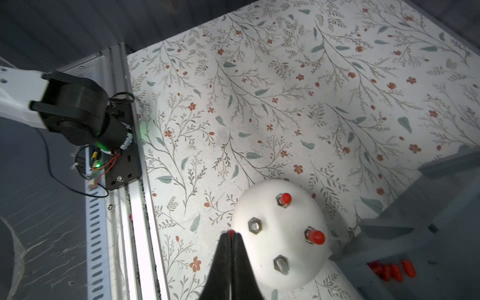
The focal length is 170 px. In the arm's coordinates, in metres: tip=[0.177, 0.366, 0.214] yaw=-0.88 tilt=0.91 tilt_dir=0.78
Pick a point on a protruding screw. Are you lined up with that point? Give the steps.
Protruding screw: pixel (280, 261)
Spot straight below the gripper: (246, 235)
Offset right in the picture ≈ 0.036 m
Offset up in the picture ≈ -0.018 m
Picture right, in the arm's axes = (cos(yaw), sin(yaw)) = (cos(-0.88), sin(-0.88)) = (0.637, -0.771)
Picture up, in the arm's axes = (-sin(yaw), cos(yaw)) = (0.771, 0.637)
Move = offset right * picture right + offset up * picture up = 0.036 * (0.637, -0.771) + (-0.018) * (0.771, 0.637) = (0.009, -0.039) m
New position = tip + move = (0.177, 0.366) + (0.009, -0.039) = (0.186, 0.327) m
Distance to move = sqrt(0.009^2 + (-0.039)^2) = 0.040 m
Lined up (within 0.02 m)? 0.040 >= 0.02, so no
